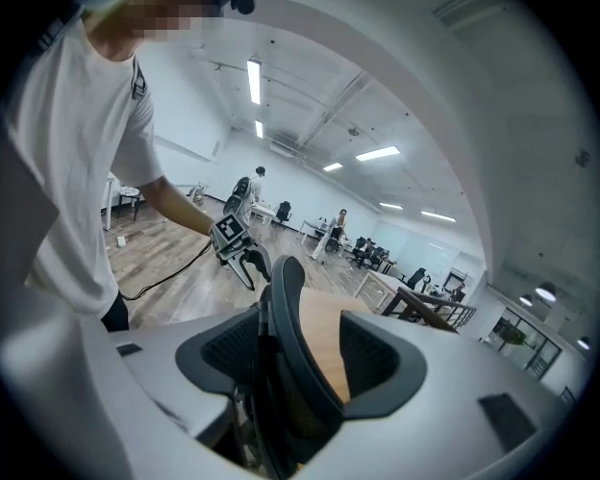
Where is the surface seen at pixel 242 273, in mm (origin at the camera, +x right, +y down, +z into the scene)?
(-138, 82, 332)

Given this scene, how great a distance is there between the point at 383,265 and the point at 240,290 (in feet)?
18.529

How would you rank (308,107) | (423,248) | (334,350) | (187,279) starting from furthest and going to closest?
1. (423,248)
2. (308,107)
3. (187,279)
4. (334,350)

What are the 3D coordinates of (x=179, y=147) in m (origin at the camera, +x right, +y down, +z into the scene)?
(-3.026, -2.307, 2.593)

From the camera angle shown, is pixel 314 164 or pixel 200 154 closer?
pixel 200 154

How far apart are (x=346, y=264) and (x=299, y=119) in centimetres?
489.6

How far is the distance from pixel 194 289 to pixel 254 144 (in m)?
5.756

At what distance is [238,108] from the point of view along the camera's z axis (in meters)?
3.197

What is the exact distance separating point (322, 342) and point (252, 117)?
18.551 ft

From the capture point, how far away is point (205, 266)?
171.2 centimetres

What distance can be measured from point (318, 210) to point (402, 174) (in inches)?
138.28

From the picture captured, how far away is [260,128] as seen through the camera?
341.4 cm

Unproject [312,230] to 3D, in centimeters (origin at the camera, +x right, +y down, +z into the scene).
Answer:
(58.0, -42.9, 641.6)

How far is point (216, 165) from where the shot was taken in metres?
4.963

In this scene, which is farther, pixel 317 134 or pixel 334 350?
pixel 317 134

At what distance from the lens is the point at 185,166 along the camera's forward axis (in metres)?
3.208

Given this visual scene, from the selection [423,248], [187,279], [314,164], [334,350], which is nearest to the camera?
[334,350]

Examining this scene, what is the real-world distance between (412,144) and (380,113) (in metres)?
1.086

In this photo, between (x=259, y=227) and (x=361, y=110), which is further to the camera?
(x=259, y=227)

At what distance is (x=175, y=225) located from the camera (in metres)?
2.207

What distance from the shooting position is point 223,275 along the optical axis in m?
1.766

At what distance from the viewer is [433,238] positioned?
4.002m

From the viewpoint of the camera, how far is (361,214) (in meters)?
6.482
